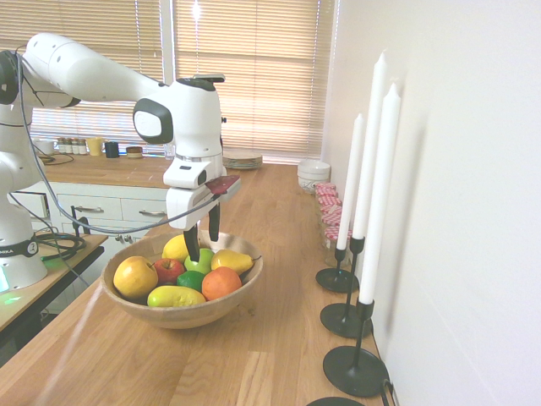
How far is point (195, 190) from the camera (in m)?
0.591
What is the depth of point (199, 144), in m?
0.594
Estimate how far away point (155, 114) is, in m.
0.585
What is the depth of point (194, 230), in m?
0.644
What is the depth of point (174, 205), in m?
0.582
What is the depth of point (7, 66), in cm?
68.8
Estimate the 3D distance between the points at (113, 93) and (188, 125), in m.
0.269
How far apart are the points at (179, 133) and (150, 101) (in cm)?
7.9
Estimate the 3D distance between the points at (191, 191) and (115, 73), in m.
0.342
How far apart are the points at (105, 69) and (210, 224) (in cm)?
39.1
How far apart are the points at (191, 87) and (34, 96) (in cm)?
45.2
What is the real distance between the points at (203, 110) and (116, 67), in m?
0.282
